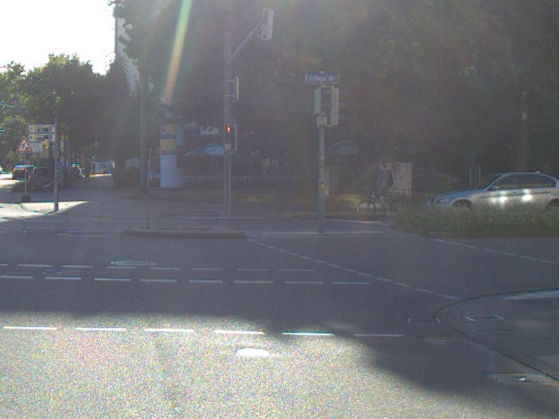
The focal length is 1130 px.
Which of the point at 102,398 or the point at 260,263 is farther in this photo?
the point at 260,263

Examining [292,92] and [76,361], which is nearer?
[76,361]

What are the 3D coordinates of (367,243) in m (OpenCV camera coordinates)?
(1.74, 0.65, 23.12)

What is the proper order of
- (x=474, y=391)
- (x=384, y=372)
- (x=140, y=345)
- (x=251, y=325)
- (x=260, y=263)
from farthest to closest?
(x=260, y=263) → (x=251, y=325) → (x=140, y=345) → (x=384, y=372) → (x=474, y=391)

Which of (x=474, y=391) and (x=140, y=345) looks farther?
(x=140, y=345)

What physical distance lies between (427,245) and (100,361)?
14152 mm

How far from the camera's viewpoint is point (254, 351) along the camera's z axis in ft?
33.5

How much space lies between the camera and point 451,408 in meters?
8.08

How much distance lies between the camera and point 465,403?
8271 millimetres

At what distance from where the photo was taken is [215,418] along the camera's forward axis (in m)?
7.48

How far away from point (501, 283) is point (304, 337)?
20.8 feet

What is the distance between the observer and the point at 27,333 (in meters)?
10.7

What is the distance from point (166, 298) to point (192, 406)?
644 cm

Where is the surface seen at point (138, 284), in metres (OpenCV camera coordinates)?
(-1.93, 0.99, 15.57)

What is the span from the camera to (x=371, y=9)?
43801mm

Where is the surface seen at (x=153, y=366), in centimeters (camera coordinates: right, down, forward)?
(-102, 121, 917)

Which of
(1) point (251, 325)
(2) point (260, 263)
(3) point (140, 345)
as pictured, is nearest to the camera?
(3) point (140, 345)

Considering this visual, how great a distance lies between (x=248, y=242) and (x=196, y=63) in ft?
78.5

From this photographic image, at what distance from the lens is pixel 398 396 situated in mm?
8379

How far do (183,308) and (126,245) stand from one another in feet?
30.1

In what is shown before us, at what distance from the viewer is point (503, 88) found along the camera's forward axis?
52.5 meters

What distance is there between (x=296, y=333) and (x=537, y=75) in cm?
3495

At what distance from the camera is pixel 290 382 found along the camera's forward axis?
28.8 feet
